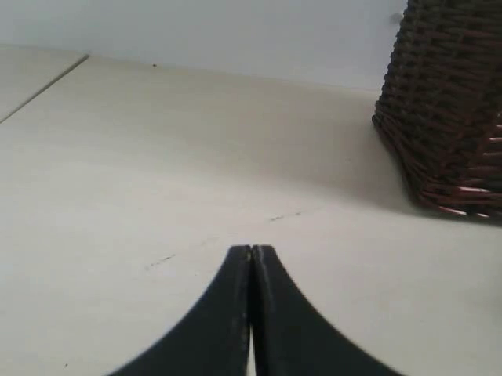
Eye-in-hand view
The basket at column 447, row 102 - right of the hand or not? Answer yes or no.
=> Yes
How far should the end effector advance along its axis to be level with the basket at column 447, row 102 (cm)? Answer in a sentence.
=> I'd say 27.9 cm.
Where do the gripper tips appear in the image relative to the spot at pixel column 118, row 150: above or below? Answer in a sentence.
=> In the image, the gripper tips are below the spot at pixel column 118, row 150.
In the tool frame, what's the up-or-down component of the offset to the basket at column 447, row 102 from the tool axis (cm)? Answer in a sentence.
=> Move 0.1 cm up.
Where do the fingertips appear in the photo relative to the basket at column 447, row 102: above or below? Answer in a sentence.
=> In the photo, the fingertips are below the basket at column 447, row 102.
